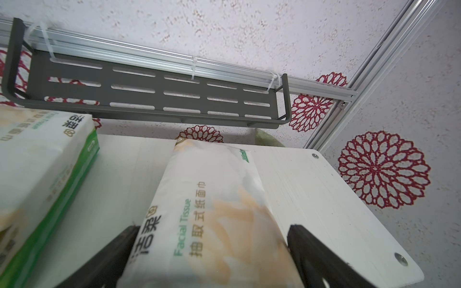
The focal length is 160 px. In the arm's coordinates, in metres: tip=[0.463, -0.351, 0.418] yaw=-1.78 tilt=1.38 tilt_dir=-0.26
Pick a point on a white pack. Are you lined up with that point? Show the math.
White pack: pixel (189, 245)
Going straight down, the gripper lands at: (201, 266)
Offset right in the picture: about -0.019 m
Offset up in the picture: about -0.016 m (as if seen from straight overhead; perspective puts the point's pixel above the landing spot)
Picture right, in the arm's axes = (cos(yaw), sin(yaw)) = (cos(-1.78), sin(-1.78)) = (-0.208, -0.978)
Picture up, in the arm's axes = (-sin(yaw), cos(yaw)) = (0.978, -0.208)
Move = offset right * picture right + offset up * picture up = -0.019 * (-0.208, -0.978) + (-0.016) * (0.978, -0.208) = (-0.012, 0.022) m
New position = tip + move = (0.463, -0.351) + (-0.012, 0.022) = (0.451, -0.329) m
Distance to move = sqrt((-0.012)^2 + 0.022^2) = 0.025 m
Lined up (within 0.02 m)? 0.025 >= 0.02, so no
